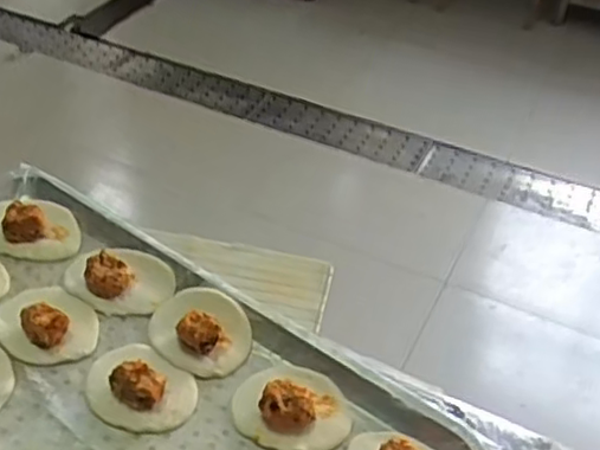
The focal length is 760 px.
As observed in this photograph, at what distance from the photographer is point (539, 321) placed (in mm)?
1900

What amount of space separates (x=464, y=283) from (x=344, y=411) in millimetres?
1341

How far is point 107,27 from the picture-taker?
2534 mm

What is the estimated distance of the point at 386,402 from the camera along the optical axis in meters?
0.640

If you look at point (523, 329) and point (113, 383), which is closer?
point (113, 383)

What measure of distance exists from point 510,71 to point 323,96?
2.008 ft

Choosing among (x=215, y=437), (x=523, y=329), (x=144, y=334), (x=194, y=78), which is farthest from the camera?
(x=194, y=78)

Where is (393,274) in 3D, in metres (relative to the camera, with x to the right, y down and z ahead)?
(0.229, 0.122, 1.900)

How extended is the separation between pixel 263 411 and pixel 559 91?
6.669 feet

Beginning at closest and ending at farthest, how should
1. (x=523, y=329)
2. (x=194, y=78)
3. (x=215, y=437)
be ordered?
(x=215, y=437)
(x=523, y=329)
(x=194, y=78)

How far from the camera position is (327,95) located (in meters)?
2.702

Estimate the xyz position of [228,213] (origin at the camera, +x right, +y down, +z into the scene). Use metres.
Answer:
(-0.195, -0.030, 2.082)

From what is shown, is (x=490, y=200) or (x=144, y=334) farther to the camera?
(x=490, y=200)

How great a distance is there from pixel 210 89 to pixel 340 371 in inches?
60.84

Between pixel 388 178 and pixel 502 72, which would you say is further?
pixel 502 72

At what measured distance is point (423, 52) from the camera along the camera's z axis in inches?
101.61

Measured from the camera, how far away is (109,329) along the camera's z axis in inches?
26.78

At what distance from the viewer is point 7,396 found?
0.615 metres

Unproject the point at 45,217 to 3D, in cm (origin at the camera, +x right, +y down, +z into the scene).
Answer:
(-26.2, -0.8, 77.2)

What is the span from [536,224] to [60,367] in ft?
5.686

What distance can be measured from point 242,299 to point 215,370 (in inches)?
3.35

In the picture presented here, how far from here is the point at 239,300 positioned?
705 millimetres

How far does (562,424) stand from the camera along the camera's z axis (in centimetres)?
166.6
